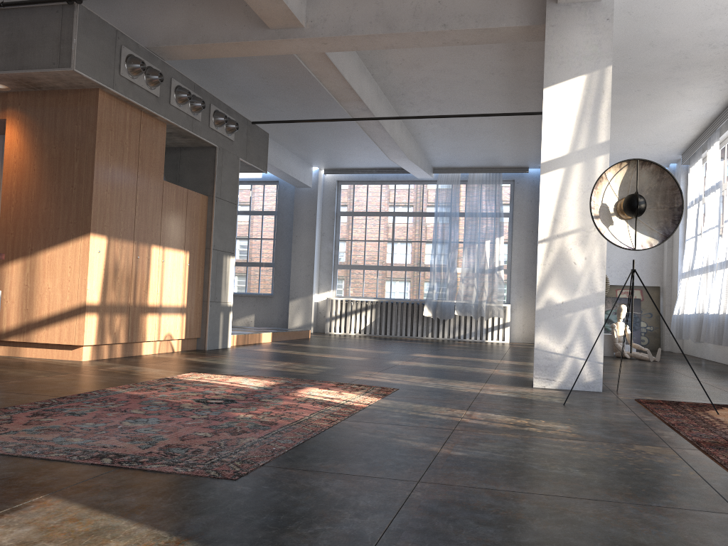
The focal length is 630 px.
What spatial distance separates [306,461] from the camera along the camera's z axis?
2587 mm

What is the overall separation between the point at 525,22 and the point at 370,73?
3419mm

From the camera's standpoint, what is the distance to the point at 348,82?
26.1ft

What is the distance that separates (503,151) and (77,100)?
28.2 ft

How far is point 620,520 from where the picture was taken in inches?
79.0

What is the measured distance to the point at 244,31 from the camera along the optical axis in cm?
656

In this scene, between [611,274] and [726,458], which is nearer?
[726,458]

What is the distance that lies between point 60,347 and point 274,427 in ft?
13.4

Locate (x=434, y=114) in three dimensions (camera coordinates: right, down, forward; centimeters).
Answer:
(74, -292, 1064)

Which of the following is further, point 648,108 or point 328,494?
point 648,108

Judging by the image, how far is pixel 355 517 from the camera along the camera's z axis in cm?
193

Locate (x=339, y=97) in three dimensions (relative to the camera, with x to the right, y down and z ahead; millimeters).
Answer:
(-699, -2575, 8546)

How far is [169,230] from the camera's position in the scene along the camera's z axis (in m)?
7.54

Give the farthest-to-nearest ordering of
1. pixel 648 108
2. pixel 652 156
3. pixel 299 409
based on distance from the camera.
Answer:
pixel 652 156, pixel 648 108, pixel 299 409

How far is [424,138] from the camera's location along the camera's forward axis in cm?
1221

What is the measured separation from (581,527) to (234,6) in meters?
6.35

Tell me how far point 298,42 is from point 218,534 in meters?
5.77

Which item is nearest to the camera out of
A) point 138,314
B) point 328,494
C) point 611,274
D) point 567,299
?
point 328,494

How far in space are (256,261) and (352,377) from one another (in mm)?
10558

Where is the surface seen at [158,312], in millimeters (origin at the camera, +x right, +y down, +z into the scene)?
(-2720, 301, 7384)

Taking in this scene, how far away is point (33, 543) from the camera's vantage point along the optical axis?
1.62 m

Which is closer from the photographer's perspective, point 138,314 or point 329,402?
point 329,402

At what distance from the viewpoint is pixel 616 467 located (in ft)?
8.91
